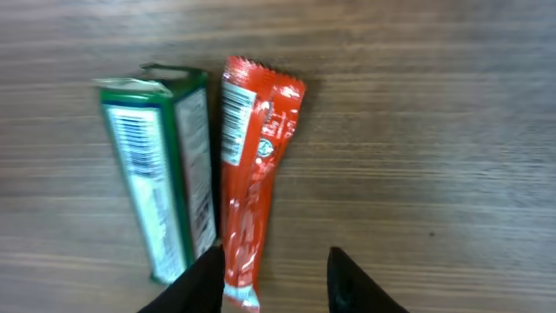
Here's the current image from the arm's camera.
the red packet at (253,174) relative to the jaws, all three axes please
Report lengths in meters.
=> left 0.010 / up 0.012 / forward 0.038
